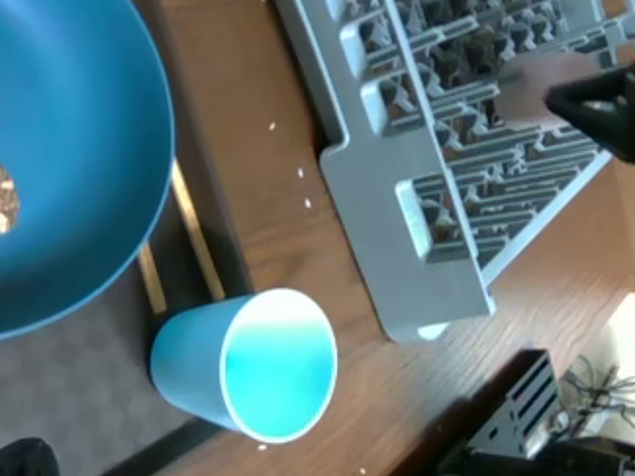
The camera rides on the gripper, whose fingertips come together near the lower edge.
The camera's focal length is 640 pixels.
Going 9 cm along the direction the fingers point: short of the black tray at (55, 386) still? Return a boolean.
true
Need to know: does aligning with the black tray require a leftward move of the jaws? Return a boolean.
true
